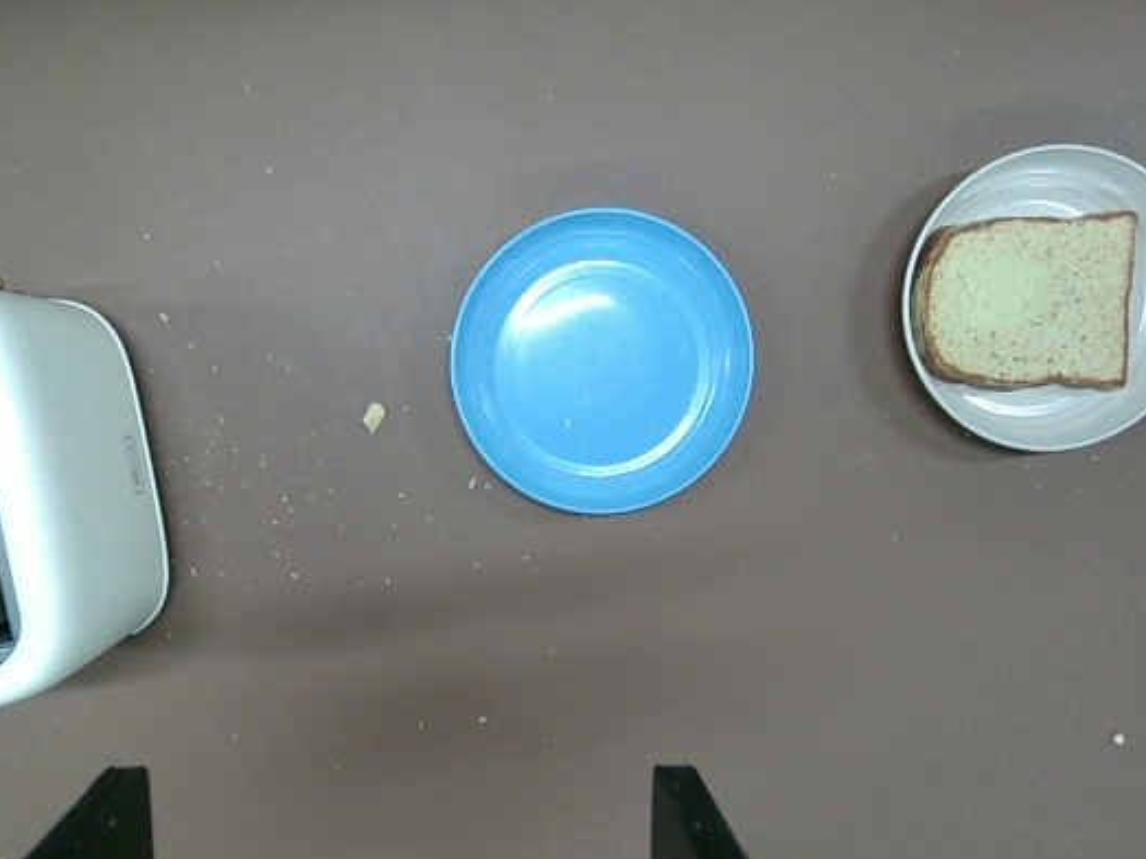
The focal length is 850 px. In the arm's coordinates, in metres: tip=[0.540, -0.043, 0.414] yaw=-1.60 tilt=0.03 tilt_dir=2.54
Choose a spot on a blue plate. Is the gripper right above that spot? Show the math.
Blue plate: at (605, 338)
Going straight down, the gripper lands at: (455, 482)
Gap right in the picture ≈ 0.102 m
Gap up in the picture ≈ 0.096 m
Picture right, in the arm's axes = (cos(yaw), sin(yaw)) = (cos(-1.60), sin(-1.60)) = (-0.029, -1.000)
Picture up, in the arm's axes = (-sin(yaw), cos(yaw)) = (1.000, -0.029)
Move = gap right · picture right + gap up · picture up = 0.102 · (-0.029, -1.000) + 0.096 · (1.000, -0.029) = (0.093, -0.105) m
Target = tip + move = (0.540, -0.043) + (0.093, -0.105) = (0.633, -0.148) m
Distance to move = √(0.093² + (-0.105)²) = 0.140 m
Lined up (within 0.02 m)? 0.140 ≥ 0.02, so no
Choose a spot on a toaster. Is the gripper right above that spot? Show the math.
Toaster: at (1, 399)
Going straight down, the gripper lands at: (455, 482)
Gap right in the picture ≈ -0.222 m
Gap up in the picture ≈ 0.067 m
Picture right, in the arm's axes = (cos(yaw), sin(yaw)) = (cos(-1.60), sin(-1.60)) = (-0.029, -1.000)
Picture up, in the arm's axes = (-sin(yaw), cos(yaw)) = (1.000, -0.029)
Move = gap right · picture right + gap up · picture up = -0.222 · (-0.029, -1.000) + 0.067 · (1.000, -0.029) = (0.073, 0.220) m
Target = tip + move = (0.540, -0.043) + (0.073, 0.220) = (0.613, 0.177) m
Distance to move = √(0.073² + 0.220²) = 0.232 m
Lined up (within 0.02 m)? 0.232 ≥ 0.02, so no
